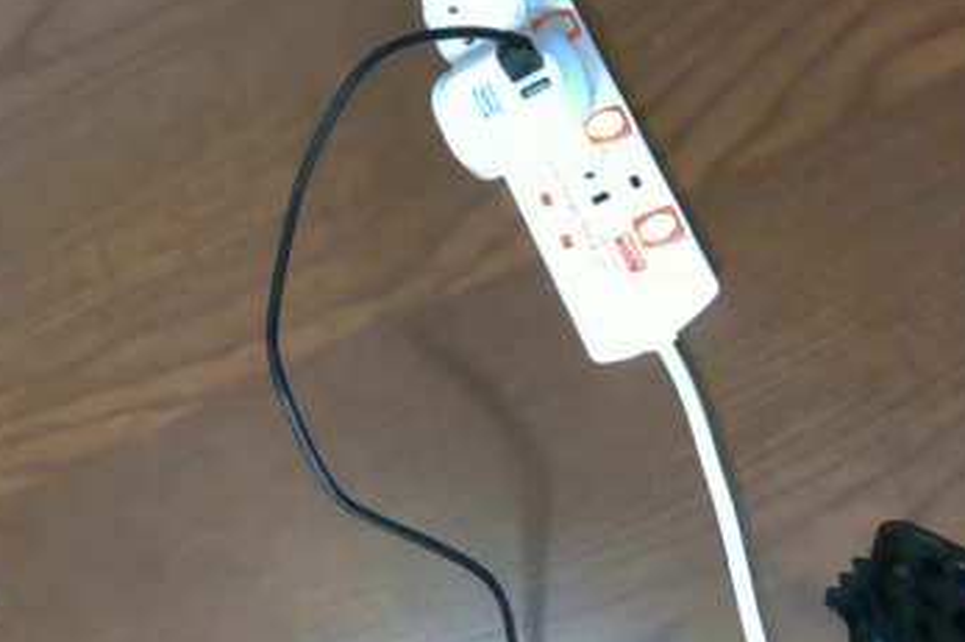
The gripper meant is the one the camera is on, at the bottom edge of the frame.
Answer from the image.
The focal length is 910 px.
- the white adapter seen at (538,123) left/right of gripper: right
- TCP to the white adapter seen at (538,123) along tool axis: 325 mm
